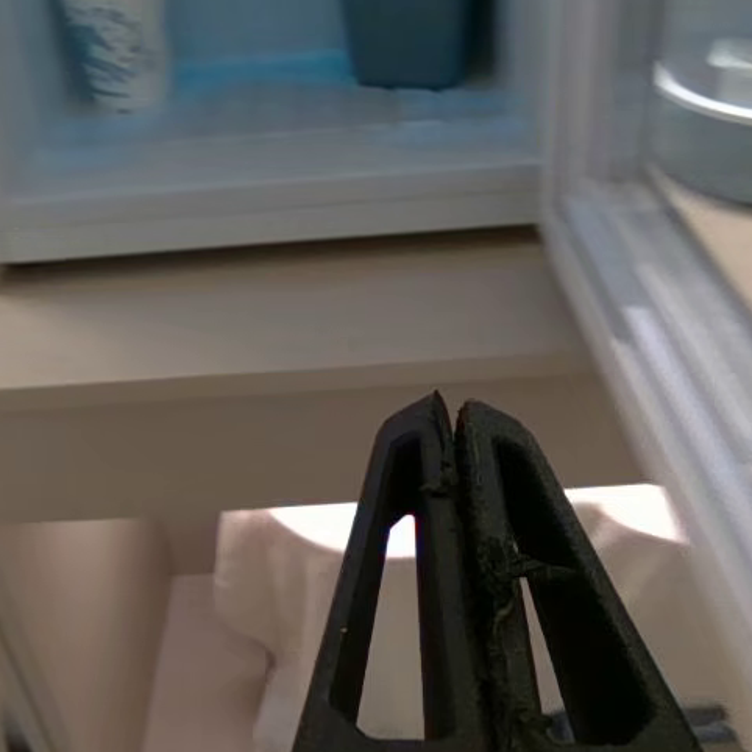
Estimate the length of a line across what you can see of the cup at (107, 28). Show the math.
Physical span ≈ 6.2 cm
Edge pixels: (68, 31), (165, 25)
Span in pixels = √((165 − 68)² + (31 − 25)²) = 97 px
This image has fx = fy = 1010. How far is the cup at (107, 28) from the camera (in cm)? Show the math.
Distance = focal length × physical span / span in pixels = 1010 × 6.2 / 97 = 64.6 cm
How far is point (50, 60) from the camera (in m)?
0.646
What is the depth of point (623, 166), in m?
0.502
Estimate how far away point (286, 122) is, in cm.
64.9
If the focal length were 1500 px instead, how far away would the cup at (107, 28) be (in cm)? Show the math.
Distance = focal length × physical span / span in pixels = 1500 × 6.2 / 97 = 95.9 cm
